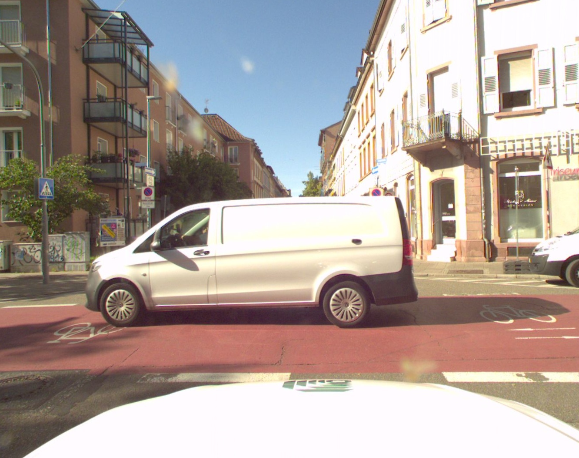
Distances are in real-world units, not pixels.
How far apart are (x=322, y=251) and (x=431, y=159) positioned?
11.3 meters

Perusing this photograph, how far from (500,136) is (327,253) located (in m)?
11.0

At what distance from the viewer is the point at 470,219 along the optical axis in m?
14.4

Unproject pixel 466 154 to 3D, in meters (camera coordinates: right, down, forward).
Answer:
(6.26, -2.59, 14.44)

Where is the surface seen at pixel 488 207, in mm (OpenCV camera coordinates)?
(6987, -738, 14306)

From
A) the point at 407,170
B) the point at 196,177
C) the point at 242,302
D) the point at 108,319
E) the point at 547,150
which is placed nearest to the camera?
the point at 242,302

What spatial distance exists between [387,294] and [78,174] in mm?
13737

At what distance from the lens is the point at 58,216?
17.0m

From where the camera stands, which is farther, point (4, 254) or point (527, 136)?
point (4, 254)

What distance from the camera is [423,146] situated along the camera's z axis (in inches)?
590

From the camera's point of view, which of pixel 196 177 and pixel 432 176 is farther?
pixel 196 177

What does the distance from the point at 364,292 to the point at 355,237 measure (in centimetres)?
77

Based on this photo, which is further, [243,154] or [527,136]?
[243,154]

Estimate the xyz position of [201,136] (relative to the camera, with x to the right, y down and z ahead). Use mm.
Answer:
(-8760, -9322, 43475)

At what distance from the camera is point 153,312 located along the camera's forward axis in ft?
21.4

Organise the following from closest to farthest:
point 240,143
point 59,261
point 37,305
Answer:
point 37,305 → point 59,261 → point 240,143

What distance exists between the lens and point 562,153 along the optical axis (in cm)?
1326

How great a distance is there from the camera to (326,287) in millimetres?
6032

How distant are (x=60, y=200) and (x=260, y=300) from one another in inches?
491

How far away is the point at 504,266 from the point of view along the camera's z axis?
1176 cm

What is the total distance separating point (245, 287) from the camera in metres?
6.25

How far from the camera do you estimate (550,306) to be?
6.69m

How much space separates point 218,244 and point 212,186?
22.7 m
